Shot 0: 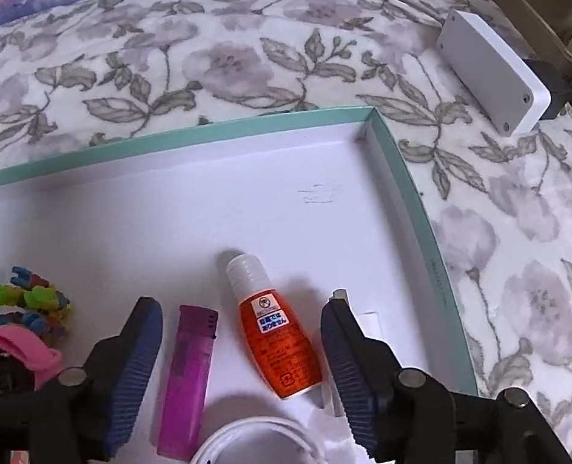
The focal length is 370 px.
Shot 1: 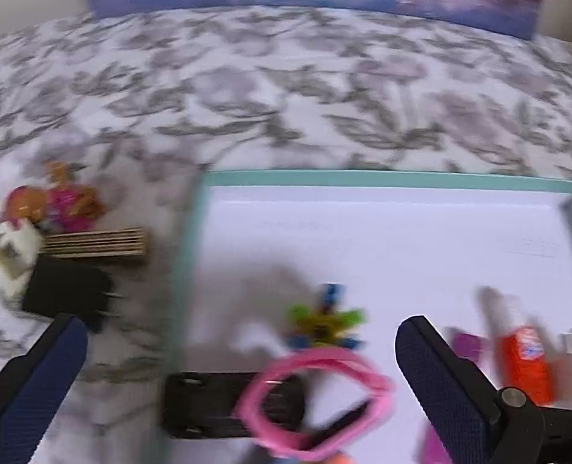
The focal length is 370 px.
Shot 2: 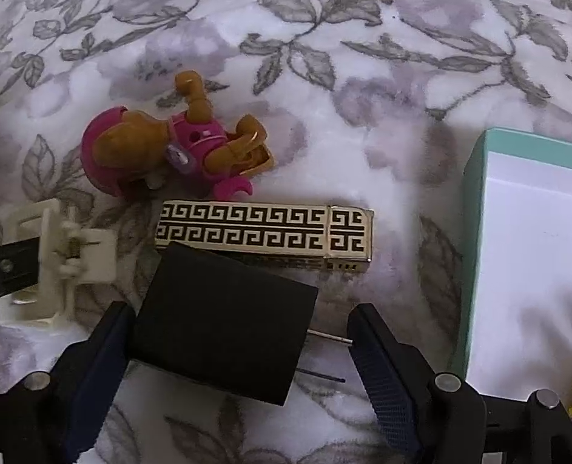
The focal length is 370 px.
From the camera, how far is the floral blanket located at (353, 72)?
17.3cm
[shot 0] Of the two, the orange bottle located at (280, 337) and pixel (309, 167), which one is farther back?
pixel (309, 167)
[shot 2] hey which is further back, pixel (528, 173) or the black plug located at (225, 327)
pixel (528, 173)
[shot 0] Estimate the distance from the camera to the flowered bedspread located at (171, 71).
27.0cm
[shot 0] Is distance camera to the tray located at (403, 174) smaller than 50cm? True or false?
true
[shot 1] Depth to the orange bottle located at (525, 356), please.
17.5cm
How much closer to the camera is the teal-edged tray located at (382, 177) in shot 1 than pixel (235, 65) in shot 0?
4.3cm
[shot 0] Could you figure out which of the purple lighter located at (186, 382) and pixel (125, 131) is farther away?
pixel (125, 131)
